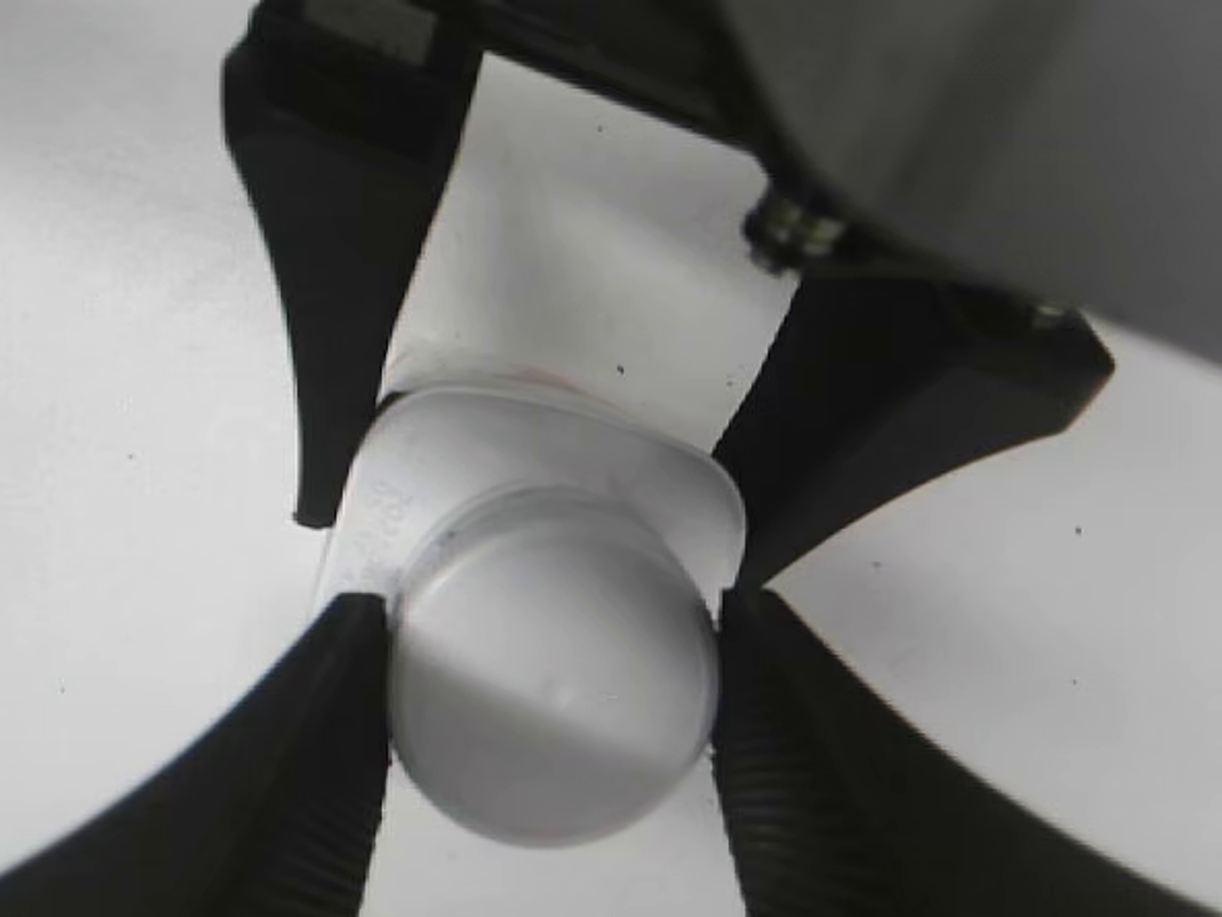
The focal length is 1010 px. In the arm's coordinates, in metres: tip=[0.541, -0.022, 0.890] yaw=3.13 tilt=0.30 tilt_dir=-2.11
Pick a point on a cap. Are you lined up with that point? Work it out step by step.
Cap: at (552, 682)
Going straight down, the gripper lands at: (556, 670)
Error right in the image: about -0.001 m
Error up in the image: about 0.000 m
Image right, in the arm's axes = (cos(yaw), sin(yaw)) = (cos(3.13), sin(3.13)) = (-1.000, 0.012)
Image up, in the arm's axes = (-sin(yaw), cos(yaw)) = (-0.012, -1.000)
Move = error right * image right + error up * image up = -0.001 * (-1.000, 0.012) + 0.000 * (-0.012, -1.000) = (0.001, 0.000) m
New position = tip + move = (0.541, -0.022) + (0.001, 0.000) = (0.542, -0.022) m
Length of the move = sqrt(0.001^2 + 0.000^2) = 0.001 m
Lined up (within 0.02 m)? 0.001 < 0.02, so yes
